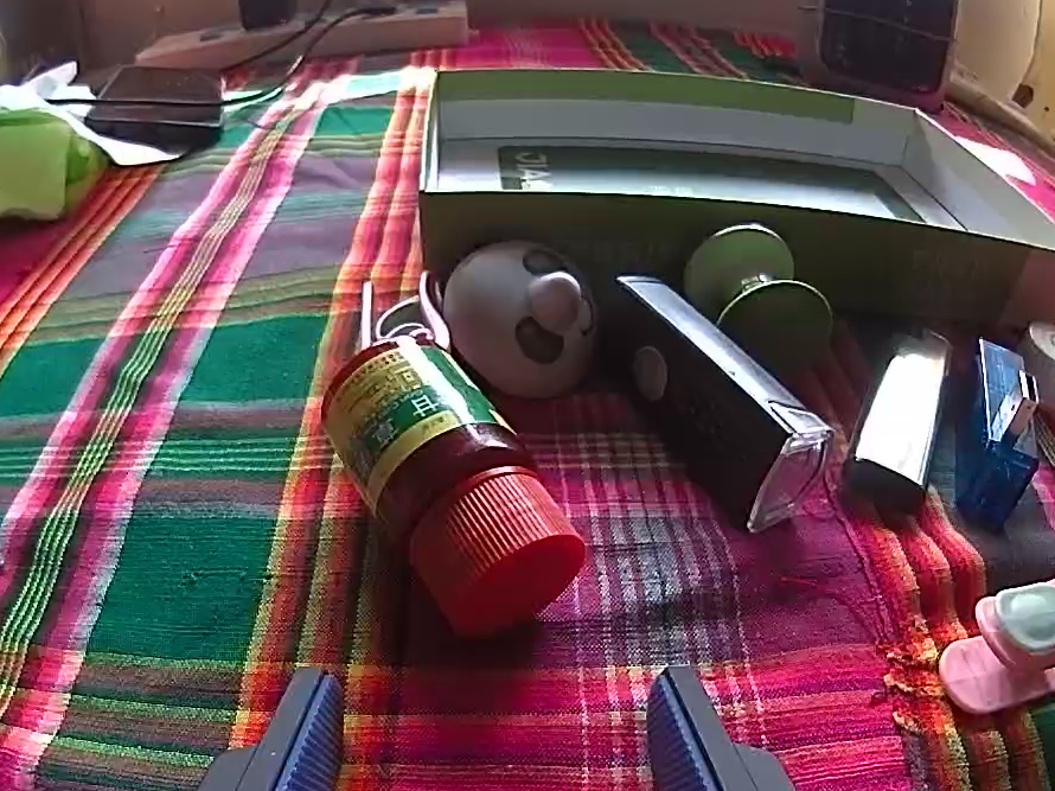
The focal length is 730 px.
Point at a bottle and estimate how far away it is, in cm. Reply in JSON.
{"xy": [451, 488], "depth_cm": 12.4}
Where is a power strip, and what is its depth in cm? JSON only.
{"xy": [411, 27], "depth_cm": 44.4}
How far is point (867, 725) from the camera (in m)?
0.119
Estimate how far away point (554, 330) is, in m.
0.174
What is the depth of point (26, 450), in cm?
17.4
